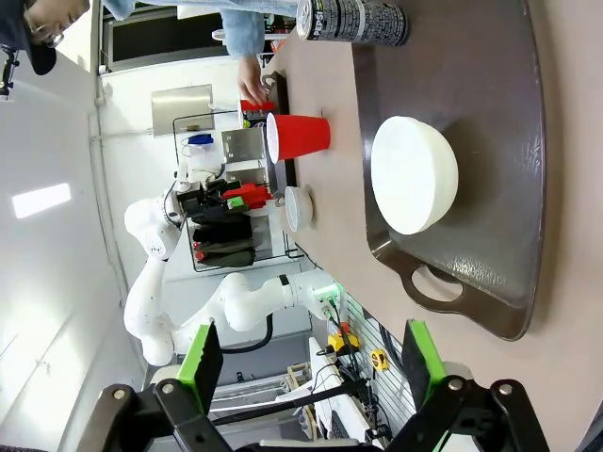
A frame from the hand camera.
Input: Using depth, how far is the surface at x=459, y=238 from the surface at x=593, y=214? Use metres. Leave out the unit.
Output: 0.156
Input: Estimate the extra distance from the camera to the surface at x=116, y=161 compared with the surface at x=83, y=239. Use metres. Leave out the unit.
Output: 0.693
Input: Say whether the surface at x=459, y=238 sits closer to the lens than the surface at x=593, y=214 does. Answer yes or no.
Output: No
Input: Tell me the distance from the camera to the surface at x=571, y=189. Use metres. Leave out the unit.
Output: 0.188
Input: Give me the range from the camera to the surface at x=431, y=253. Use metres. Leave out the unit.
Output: 0.375
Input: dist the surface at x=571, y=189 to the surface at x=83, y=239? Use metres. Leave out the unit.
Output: 3.554
